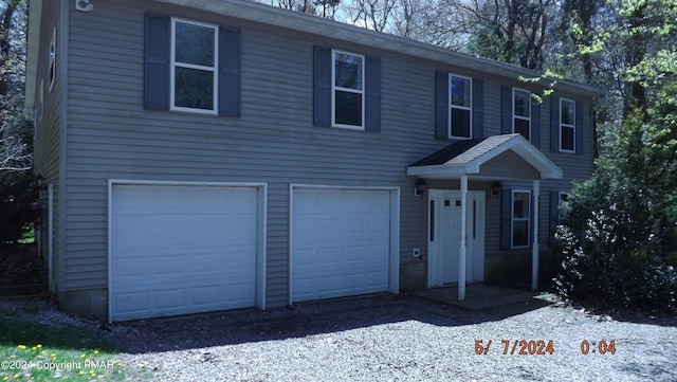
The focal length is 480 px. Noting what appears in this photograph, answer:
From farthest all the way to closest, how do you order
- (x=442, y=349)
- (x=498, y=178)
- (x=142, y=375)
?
(x=498, y=178)
(x=442, y=349)
(x=142, y=375)

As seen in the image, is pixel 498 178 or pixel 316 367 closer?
pixel 316 367

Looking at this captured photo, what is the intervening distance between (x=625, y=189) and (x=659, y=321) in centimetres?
265

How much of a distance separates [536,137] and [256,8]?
8.17m

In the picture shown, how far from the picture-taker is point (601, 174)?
9836 mm

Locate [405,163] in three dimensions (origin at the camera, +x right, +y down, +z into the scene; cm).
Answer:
(138, -56, 987)

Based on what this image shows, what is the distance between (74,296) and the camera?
21.5 ft

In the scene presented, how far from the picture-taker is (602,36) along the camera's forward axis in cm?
944

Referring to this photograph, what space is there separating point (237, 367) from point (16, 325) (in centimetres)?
275

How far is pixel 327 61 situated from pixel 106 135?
4.01 m

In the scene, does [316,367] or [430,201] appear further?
[430,201]

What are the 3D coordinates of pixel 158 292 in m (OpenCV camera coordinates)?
(-2.74, 1.54, 7.32)

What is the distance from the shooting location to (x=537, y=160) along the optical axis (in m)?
9.70

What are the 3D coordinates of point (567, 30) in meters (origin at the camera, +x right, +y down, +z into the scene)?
(8.23, -5.78, 17.33)

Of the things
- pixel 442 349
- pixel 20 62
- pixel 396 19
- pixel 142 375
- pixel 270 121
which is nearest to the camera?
pixel 142 375

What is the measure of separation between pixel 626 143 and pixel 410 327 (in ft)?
19.8

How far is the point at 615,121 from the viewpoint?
21.9m

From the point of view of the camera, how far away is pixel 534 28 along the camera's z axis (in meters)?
18.6

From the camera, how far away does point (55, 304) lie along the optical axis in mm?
6891

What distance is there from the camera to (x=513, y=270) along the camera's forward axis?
1192 cm

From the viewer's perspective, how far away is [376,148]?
30.9 feet

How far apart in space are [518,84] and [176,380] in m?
10.5
